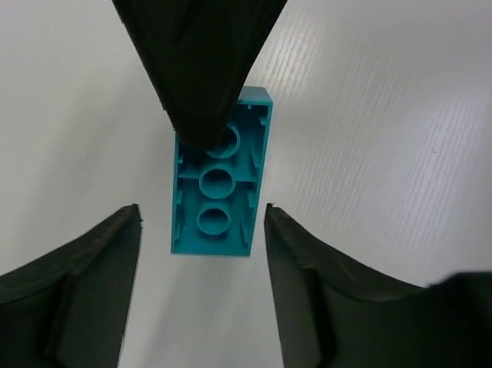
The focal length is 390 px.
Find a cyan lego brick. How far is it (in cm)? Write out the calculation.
Location: (218, 181)
Edge pixels: (175, 164), (261, 176)
Apparent span = sqrt((261 - 175)^2 + (176 - 164)^2) = 87 px
Physical span ≈ 3.2 cm
Depth = focal length * physical span / apparent span = 390 * 3.2 / 87 = 14.3 cm
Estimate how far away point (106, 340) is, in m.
0.11
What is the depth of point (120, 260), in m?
0.12
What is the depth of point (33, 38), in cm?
37.6
